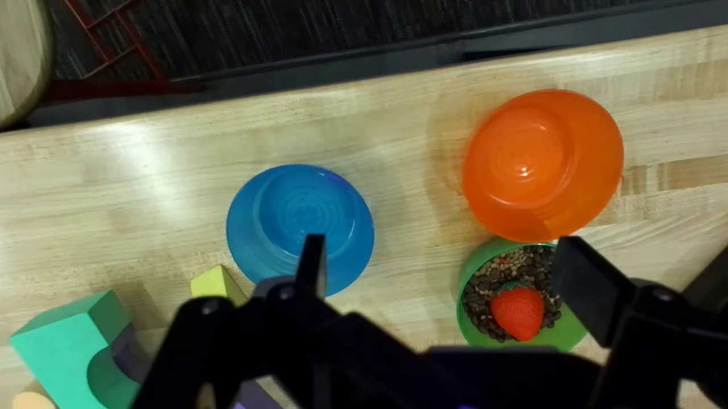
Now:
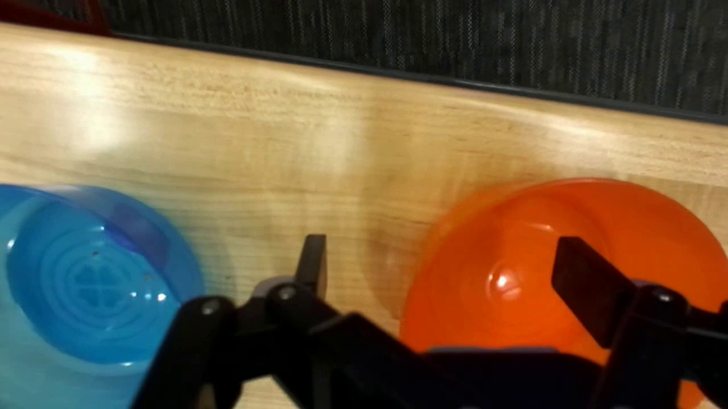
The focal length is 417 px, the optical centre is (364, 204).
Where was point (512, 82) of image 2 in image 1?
[512, 19]
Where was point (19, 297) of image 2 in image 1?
[268, 233]
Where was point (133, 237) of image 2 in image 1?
[335, 175]
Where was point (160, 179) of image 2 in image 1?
[325, 153]
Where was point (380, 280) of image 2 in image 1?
[446, 176]
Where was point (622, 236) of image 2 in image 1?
[567, 116]
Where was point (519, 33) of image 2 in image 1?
out of view
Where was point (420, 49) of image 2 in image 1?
[422, 16]
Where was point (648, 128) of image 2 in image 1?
[567, 56]
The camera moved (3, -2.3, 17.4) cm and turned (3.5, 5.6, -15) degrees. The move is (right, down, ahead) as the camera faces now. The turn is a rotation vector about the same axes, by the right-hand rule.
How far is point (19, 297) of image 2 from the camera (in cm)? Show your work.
In image 1: (268, 233)
Lens distortion: small
With the camera's turn undone = (268, 233) rotated by (-3.5, -5.6, 15) degrees = (216, 227)
Shift in x = 216 - 19 = 197 px
Pixels from centre = 216 - 364 = -148 px
Depth = (focal length * move right - pixels from centre * move ahead) / shift = (417 * 3 - (-148) * 17.4) / 197 = (1251 - (-2575.2)) / 197 = 3826.2 / 197 = 19.4 cm
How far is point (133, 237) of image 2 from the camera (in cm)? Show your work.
In image 1: (335, 175)
Lens distortion: small
With the camera's turn undone = (335, 175) rotated by (-3.5, -5.6, 15) degrees = (300, 188)
Shift in x = 300 - 133 = 167 px
Pixels from centre = 300 - 364 = -64 px
Depth = (focal length * move right - pixels from centre * move ahead) / shift = (417 * 3 - (-64) * 17.4) / 167 = (1251 - (-1113.6)) / 167 = 2364.6 / 167 = 14.2 cm
